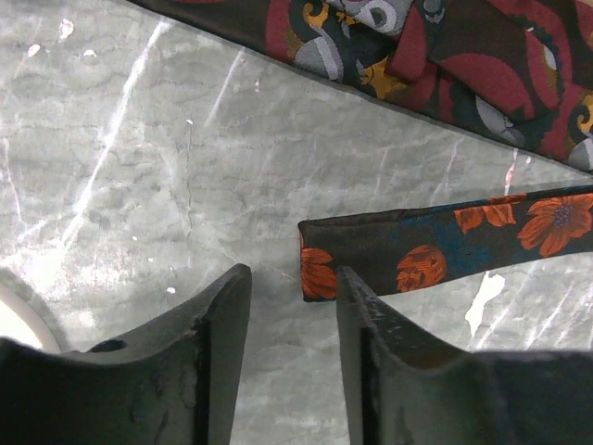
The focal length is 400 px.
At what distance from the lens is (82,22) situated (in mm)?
140

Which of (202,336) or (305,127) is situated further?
(305,127)

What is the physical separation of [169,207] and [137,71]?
0.051 metres

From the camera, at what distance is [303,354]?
18.4cm

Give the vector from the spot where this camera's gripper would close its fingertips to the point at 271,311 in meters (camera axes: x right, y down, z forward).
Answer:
(-0.009, 0.021, 0.027)

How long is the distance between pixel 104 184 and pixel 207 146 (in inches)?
1.60

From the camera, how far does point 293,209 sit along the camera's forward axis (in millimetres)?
169

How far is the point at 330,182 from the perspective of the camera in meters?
0.170

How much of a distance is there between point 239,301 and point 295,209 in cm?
4.7

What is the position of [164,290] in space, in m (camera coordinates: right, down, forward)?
(-0.054, 0.028, 0.165)

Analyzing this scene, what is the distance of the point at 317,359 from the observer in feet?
0.612

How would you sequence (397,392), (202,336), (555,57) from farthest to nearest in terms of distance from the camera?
(555,57)
(202,336)
(397,392)

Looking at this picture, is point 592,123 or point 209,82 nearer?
point 209,82

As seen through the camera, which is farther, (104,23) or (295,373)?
(295,373)

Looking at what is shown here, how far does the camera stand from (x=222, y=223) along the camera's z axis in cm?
16.4

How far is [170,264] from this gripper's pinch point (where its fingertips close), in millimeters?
51

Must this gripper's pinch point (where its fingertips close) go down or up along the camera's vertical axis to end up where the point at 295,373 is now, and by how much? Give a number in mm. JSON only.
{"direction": "down", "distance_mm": 52}

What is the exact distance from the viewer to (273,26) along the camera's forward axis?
14.6cm

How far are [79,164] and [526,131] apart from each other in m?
0.188

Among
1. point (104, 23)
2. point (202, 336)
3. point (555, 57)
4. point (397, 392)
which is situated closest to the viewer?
point (397, 392)

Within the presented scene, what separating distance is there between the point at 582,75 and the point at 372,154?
0.109 metres

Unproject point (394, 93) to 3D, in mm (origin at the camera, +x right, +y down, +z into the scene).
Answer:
(40, -52, 160)

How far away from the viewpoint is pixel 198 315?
0.096m

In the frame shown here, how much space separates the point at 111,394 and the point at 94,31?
134 mm

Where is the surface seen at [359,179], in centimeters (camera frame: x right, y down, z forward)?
(2.8, -1.9, 17.2)

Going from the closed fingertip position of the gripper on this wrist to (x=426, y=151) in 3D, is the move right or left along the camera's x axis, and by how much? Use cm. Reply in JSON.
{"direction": "right", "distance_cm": 6.0}

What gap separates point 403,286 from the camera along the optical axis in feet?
0.579
